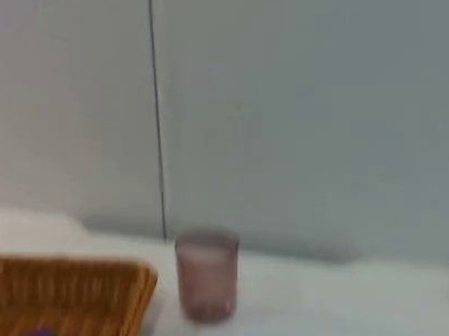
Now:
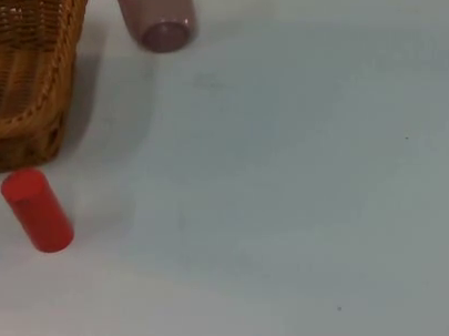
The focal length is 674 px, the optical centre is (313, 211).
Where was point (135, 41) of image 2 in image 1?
[185, 313]
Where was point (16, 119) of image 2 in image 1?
out of view
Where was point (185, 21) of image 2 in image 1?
[227, 302]
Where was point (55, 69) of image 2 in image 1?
out of view
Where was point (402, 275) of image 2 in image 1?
out of view
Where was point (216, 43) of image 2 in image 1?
[249, 322]
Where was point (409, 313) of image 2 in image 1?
out of view
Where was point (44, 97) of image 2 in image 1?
out of view
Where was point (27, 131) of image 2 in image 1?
out of view
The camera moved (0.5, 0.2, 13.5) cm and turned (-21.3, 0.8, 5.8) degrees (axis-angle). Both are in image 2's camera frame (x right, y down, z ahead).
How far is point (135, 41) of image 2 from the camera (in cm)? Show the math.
Match in image 1: (185, 313)
Lens distortion: small
With the camera's turn undone = (185, 313) rotated by (21.3, -0.8, -5.8) degrees = (172, 73)
Parallax in x = 172 − 135 = 37 px
Pixels from centre = 172 − 313 = -141 px
Depth = (focal length × move right − pixels from centre × move ahead) ÷ parallax = (674 × 0.5 − (-141) × 13.5) ÷ 37 = (337 − (-1903.5)) ÷ 37 = 2240.5 ÷ 37 = 60.6 cm
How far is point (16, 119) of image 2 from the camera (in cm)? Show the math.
Match in image 1: out of view, so can't triangulate
Depth ≈ 47.1 cm
